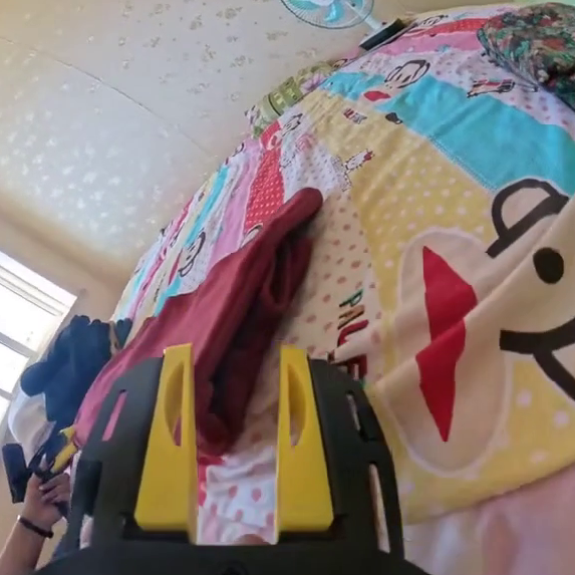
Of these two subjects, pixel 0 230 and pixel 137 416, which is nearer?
pixel 137 416

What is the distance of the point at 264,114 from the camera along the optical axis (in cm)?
126.6

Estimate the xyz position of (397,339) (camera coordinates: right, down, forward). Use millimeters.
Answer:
(69, 29, 169)

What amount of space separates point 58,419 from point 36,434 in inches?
6.12

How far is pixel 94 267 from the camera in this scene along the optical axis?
6.734 ft

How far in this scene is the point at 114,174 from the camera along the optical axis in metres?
1.594

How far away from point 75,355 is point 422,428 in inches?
33.88

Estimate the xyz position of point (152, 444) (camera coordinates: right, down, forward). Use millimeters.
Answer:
(-36, 42, 62)

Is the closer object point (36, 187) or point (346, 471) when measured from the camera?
point (346, 471)

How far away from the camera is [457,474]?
0.097 meters

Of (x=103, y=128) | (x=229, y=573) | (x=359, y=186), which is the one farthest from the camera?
(x=103, y=128)

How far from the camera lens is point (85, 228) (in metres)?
1.826

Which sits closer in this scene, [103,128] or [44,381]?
[44,381]

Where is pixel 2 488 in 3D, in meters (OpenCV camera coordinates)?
(-1.744, 1.135, 0.809)

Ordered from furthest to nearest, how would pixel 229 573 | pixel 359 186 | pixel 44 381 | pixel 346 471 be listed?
pixel 44 381, pixel 359 186, pixel 346 471, pixel 229 573

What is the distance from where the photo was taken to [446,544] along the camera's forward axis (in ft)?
0.257

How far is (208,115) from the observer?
4.692 feet

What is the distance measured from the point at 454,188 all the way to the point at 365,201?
4.14 inches

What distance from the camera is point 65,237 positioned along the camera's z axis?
184.6 centimetres

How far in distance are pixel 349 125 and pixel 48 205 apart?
223.8 cm

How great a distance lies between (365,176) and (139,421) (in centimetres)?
36.7

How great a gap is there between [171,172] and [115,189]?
427 mm

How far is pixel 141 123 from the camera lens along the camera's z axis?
1.419m
